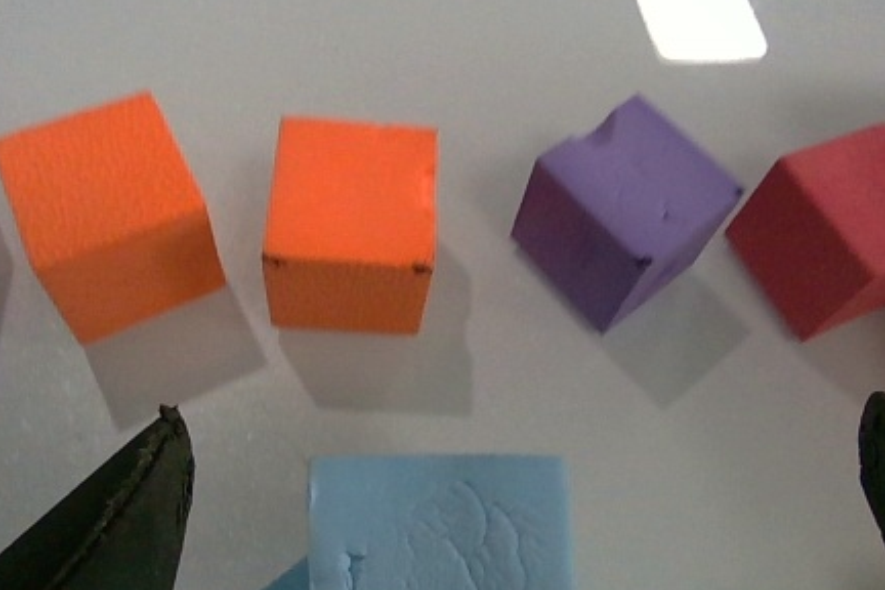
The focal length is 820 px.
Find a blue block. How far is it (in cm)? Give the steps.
Location: (441, 552)
Opposite edges: (312, 582), (570, 582)
Size in pixels = 570 - 312 = 258 px
Physical size ≈ 5.4 cm
Distance = focal length · physical size / size in pixels = 820 · 5.4 / 258 = 17.2 cm
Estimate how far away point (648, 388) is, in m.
0.333
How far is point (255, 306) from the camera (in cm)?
33.6
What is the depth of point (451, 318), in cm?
34.1
